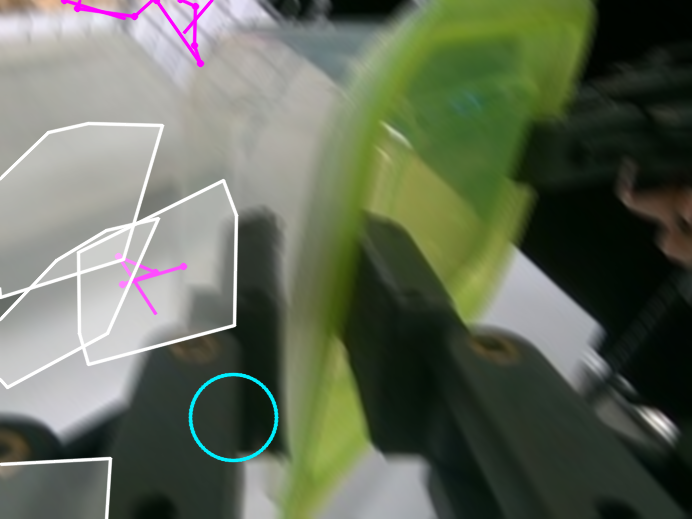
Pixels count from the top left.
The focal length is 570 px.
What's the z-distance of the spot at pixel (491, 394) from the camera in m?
0.070 meters.
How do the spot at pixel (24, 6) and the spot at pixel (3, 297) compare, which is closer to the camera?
The spot at pixel (3, 297).
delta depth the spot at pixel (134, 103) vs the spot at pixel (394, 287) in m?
0.313 meters.
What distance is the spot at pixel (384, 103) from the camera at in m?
0.098 meters.
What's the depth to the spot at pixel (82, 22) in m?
0.434 meters.
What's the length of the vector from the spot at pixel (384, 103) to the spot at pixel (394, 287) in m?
0.032 meters.
